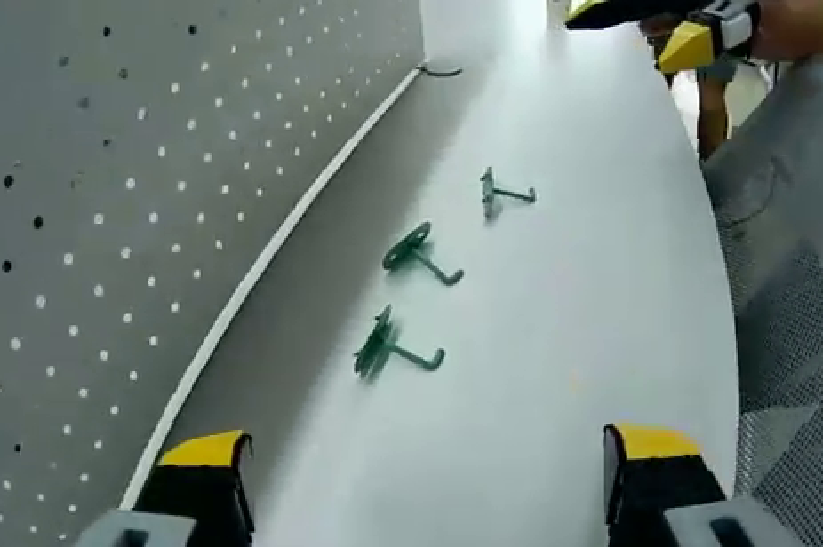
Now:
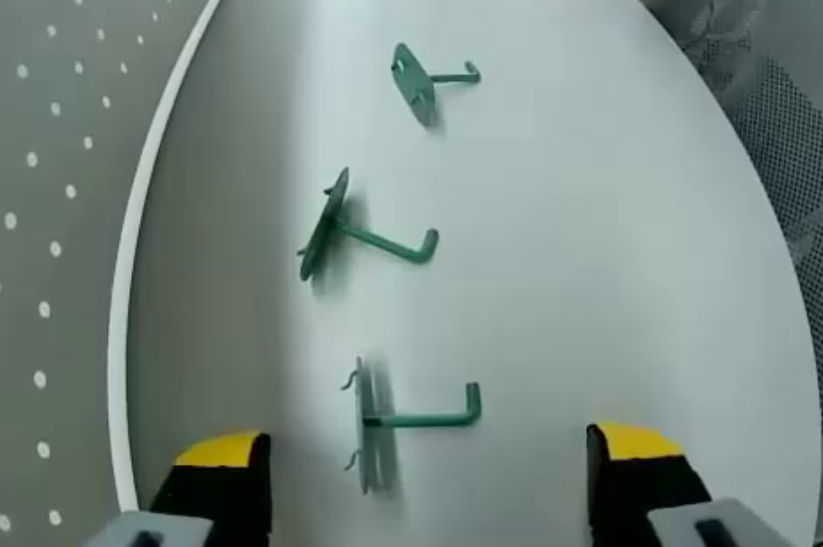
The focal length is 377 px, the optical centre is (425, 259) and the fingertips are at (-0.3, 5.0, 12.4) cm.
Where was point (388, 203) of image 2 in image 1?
[446, 253]
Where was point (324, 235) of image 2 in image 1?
[404, 252]
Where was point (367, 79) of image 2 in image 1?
[465, 181]
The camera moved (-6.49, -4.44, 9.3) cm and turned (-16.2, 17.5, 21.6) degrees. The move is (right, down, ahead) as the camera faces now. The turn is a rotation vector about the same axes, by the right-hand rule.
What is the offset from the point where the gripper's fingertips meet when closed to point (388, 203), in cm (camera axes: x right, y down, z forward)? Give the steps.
Match in image 1: (446, 253)
Lens distortion: small
Corrected for the turn = (446, 253) rotated by (16.2, -17.5, -21.6) degrees = (304, 158)
Parallax in x = 304 - 388 = -84 px
Pixels from centre = 304 - 425 = -121 px
Depth = (focal length · move right - pixels from centre · move ahead) / parallax = (377 · (-6.49) - (-121) · 9.3) / (-84) = (-2446.73 - (-1125.3)) / (-84) = -1321.43 / (-84) = 15.7 cm
Right of the camera = (x - centre x) · depth / focal length = (388 - 425) · 15.7 / 377 = -1.5 cm
Down from the camera = (y - centre y) · depth / focal length = (203 - 259) · 15.7 / 377 = -2.3 cm
Offset = (right, down, depth) - fingertips = (-1.5, -2.3, 15.7) - (-0.3, 5.0, 12.4) = (-1.2, -7.3, 3.3) cm
Would the fingertips close on that exact spot? no
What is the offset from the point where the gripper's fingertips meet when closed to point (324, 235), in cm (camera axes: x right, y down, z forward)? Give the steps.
Match in image 1: (404, 252)
Lens distortion: small
Corrected for the turn = (404, 252) rotated by (16.2, -17.5, -21.6) degrees = (258, 172)
Parallax in x = 258 - 324 = -66 px
Pixels from centre = 258 - 425 = -167 px
Depth = (focal length · move right - pixels from centre · move ahead) / parallax = (377 · (-6.49) - (-167) · 9.3) / (-66) = (-2446.73 - (-1553.1)) / (-66) = -893.63 / (-66) = 13.5 cm
Right of the camera = (x - centre x) · depth / focal length = (324 - 425) · 13.5 / 377 = -3.6 cm
Down from the camera = (y - centre y) · depth / focal length = (235 - 259) · 13.5 / 377 = -0.9 cm
Offset = (right, down, depth) - fingertips = (-3.6, -0.9, 13.5) - (-0.3, 5.0, 12.4) = (-3.3, -5.9, 1.1) cm
Would the fingertips close on that exact spot? no
